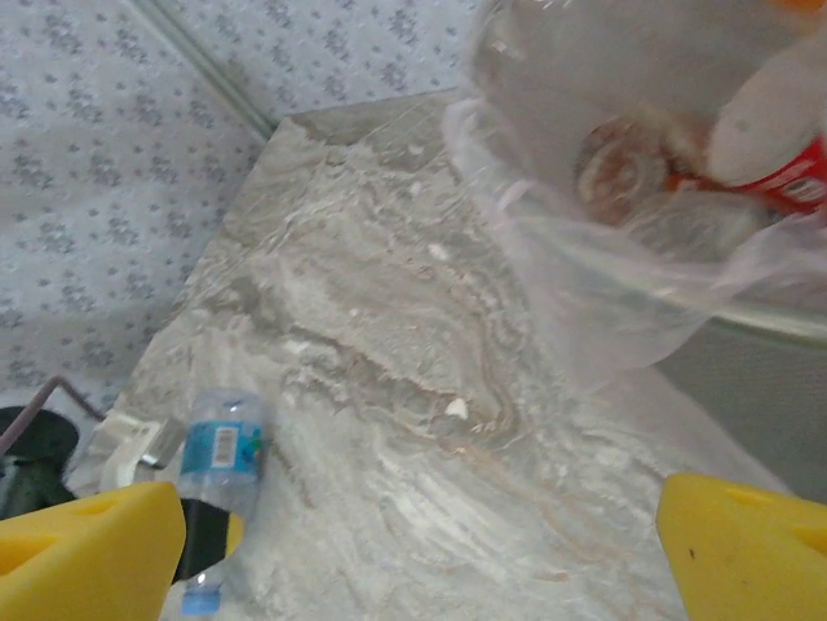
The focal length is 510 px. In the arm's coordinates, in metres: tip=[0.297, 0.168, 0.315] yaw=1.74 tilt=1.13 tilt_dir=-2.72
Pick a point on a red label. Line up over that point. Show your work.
Red label: at (796, 186)
Where the gripper would land: (650, 614)
Offset right in the picture ≈ 0.109 m
Offset up in the picture ≈ 0.115 m
Picture right, in the arm's axes = (cos(yaw), sin(yaw)) = (cos(1.74), sin(1.74)) = (-0.168, 0.986)
Picture up, in the arm's axes = (-sin(yaw), cos(yaw)) = (-0.986, -0.168)
Move = offset right * picture right + offset up * picture up = 0.109 * (-0.168, 0.986) + 0.115 * (-0.986, -0.168) = (-0.132, 0.088) m
Goal = tip + move = (0.297, 0.168) + (-0.132, 0.088) = (0.165, 0.256) m
Length of the move = sqrt((-0.132)^2 + 0.088^2) = 0.159 m
Lined up before the move (within 0.02 m)? 0.159 >= 0.02, so no
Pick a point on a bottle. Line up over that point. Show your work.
Bottle: at (222, 446)
Where the gripper would land: (650, 614)
Offset right in the picture ≈ -0.335 m
Offset up in the picture ≈ 0.148 m
Picture right, in the arm's axes = (cos(yaw), sin(yaw)) = (cos(1.74), sin(1.74)) = (-0.168, 0.986)
Picture up, in the arm's axes = (-sin(yaw), cos(yaw)) = (-0.986, -0.168)
Move = offset right * picture right + offset up * picture up = -0.335 * (-0.168, 0.986) + 0.148 * (-0.986, -0.168) = (-0.090, -0.355) m
Goal = tip + move = (0.297, 0.168) + (-0.090, -0.355) = (0.207, -0.187) m
Length of the move = sqrt((-0.090)^2 + (-0.355)^2) = 0.366 m
Lined up before the move (within 0.02 m)? 0.366 >= 0.02, so no
